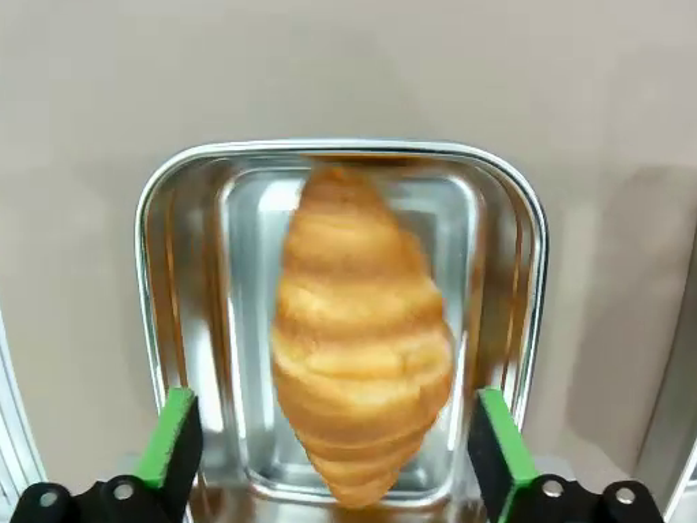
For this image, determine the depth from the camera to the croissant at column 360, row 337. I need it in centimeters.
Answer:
15.1 centimeters
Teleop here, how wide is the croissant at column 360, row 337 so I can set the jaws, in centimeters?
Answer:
6.0 centimeters
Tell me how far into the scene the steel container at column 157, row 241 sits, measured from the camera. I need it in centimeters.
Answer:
15.3 centimeters
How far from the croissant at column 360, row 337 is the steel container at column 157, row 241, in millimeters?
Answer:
72 millimeters
